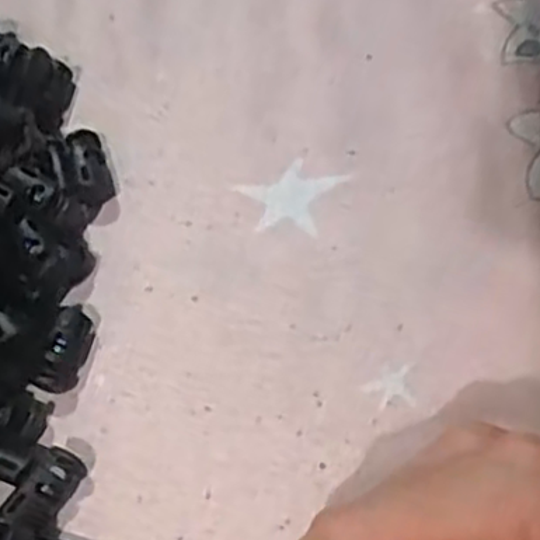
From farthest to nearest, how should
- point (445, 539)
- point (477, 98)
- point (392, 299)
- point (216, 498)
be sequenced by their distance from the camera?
point (477, 98) > point (392, 299) > point (216, 498) > point (445, 539)

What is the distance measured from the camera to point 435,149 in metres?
0.32

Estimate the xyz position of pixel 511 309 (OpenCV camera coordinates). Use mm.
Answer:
(79, 13, 293)

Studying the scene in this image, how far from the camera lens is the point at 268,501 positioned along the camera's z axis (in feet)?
0.89

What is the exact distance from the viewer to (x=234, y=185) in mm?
330

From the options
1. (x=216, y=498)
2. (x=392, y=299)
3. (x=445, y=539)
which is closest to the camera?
(x=445, y=539)

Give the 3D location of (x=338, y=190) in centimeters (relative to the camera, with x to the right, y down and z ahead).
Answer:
(2.5, -2.8, 32.4)

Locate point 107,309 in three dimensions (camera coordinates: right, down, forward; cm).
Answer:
(-5.4, 1.4, 30.9)

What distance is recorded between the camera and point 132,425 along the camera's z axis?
11.31 inches

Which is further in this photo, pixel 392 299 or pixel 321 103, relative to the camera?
pixel 321 103

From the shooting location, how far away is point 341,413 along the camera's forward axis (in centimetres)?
28.2

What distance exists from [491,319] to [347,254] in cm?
5.4

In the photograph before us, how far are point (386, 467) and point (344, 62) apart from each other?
161 millimetres

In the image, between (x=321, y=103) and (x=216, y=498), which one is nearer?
(x=216, y=498)

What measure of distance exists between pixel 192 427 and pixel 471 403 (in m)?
0.09

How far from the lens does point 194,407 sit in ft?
0.95

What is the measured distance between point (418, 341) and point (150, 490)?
97 mm

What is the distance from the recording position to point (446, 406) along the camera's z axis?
0.918ft

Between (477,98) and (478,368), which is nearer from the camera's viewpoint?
(478,368)

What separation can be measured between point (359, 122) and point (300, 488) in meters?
0.14

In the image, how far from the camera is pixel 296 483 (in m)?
0.27

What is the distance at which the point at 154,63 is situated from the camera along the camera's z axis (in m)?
0.36
